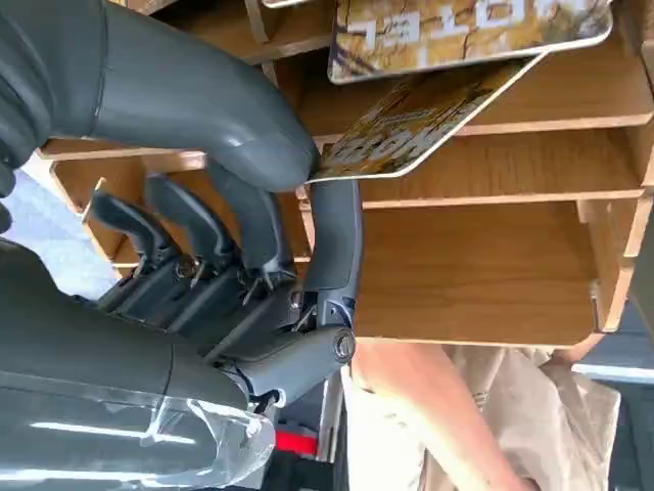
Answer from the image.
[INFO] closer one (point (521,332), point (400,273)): Point (521,332)
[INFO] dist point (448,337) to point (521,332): 2.6 centimeters
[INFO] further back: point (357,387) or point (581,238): Point (357,387)
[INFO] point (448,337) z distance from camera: 16.8 centimeters
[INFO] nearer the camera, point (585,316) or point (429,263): Point (585,316)
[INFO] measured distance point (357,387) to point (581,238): 39.2 centimeters
